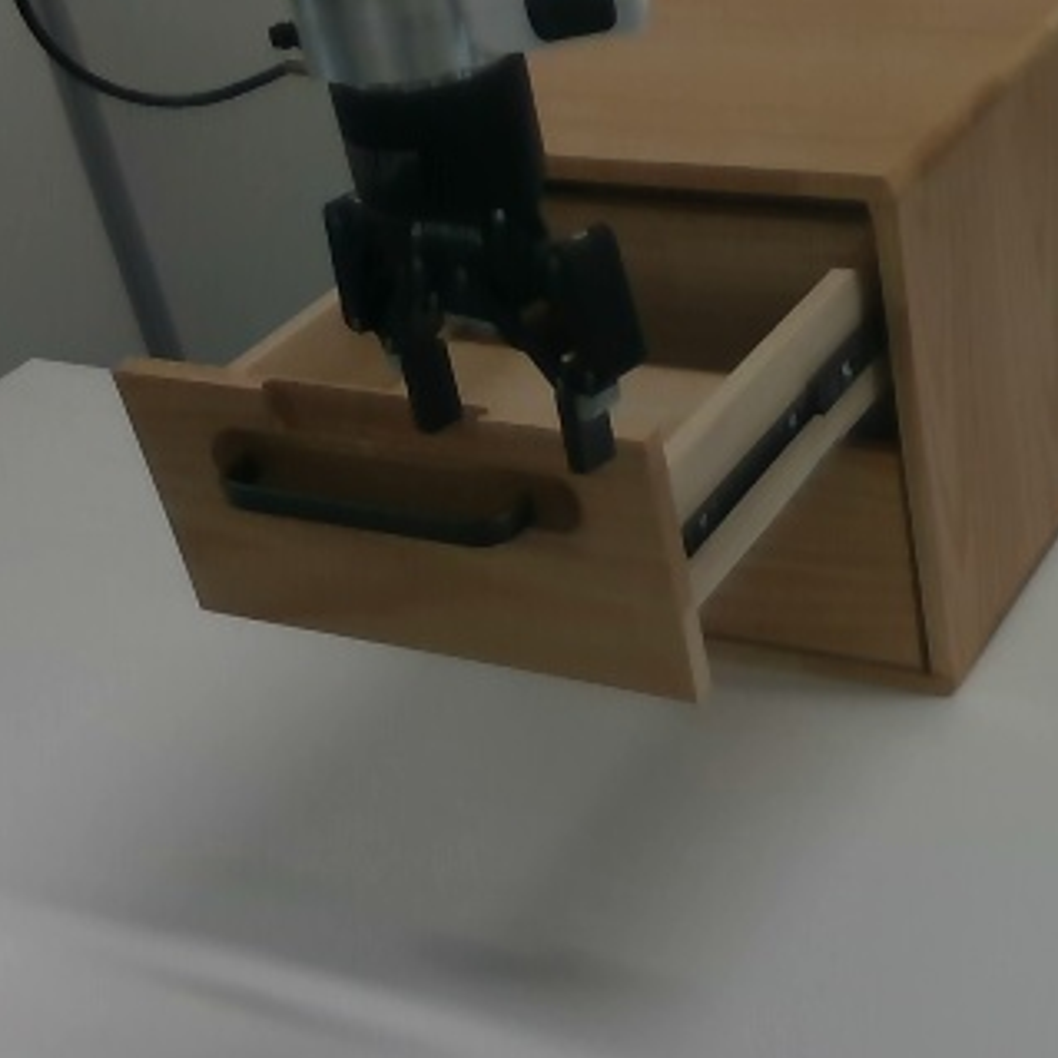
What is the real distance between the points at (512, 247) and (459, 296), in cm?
4.5
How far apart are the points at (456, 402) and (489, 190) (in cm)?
14.1
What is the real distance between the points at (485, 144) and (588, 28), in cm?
5.8
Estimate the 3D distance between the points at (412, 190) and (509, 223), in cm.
3.8
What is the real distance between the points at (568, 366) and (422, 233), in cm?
8.1
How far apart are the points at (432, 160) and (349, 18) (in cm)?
6.0
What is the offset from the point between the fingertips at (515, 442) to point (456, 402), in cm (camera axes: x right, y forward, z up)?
-3.0, 2.6, 1.9
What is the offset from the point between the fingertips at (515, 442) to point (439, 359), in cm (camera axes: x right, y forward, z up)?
-3.5, 1.3, 3.7
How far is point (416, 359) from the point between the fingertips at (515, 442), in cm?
5.5
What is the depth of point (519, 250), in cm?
77.5
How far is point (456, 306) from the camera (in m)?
0.813
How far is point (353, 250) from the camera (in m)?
0.834
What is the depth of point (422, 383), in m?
0.861
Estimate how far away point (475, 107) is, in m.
0.747
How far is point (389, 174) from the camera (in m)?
0.756
